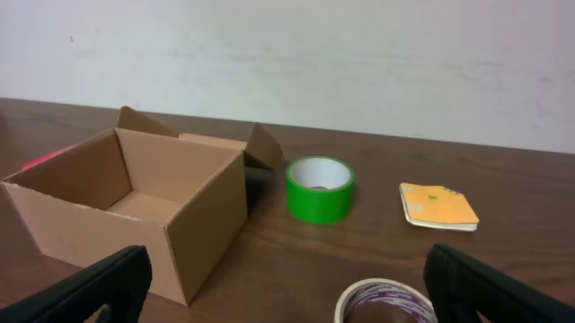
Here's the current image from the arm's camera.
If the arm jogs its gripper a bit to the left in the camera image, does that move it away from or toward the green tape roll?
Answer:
away from
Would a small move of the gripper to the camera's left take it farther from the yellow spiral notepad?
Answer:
yes
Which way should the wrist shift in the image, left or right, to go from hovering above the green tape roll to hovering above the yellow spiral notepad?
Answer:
right
